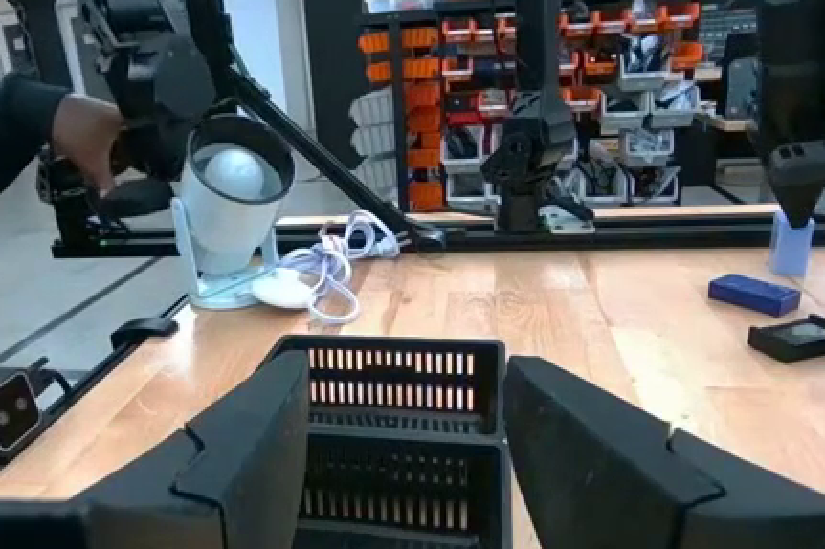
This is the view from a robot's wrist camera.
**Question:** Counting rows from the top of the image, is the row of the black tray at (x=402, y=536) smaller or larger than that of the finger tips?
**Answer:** Larger.

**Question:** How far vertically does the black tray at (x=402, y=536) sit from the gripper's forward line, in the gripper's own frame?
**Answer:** Down by 189 mm.

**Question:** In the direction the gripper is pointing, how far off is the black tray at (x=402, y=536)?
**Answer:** 156 mm.

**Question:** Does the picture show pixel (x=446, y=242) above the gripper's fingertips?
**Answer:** Yes.

